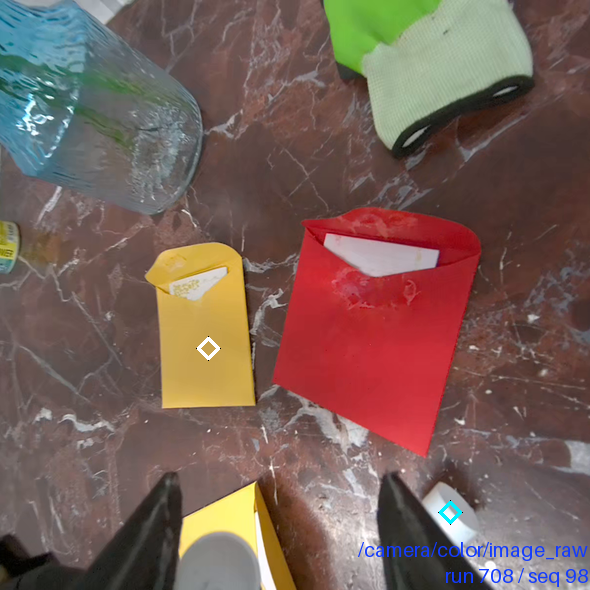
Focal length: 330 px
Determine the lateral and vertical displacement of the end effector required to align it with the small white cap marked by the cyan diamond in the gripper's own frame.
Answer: right 83 millimeters and down 71 millimeters
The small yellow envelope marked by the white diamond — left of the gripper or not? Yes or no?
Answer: yes
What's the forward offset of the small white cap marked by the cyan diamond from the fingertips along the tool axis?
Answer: 38 millimeters
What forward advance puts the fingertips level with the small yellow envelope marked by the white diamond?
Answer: 175 millimeters
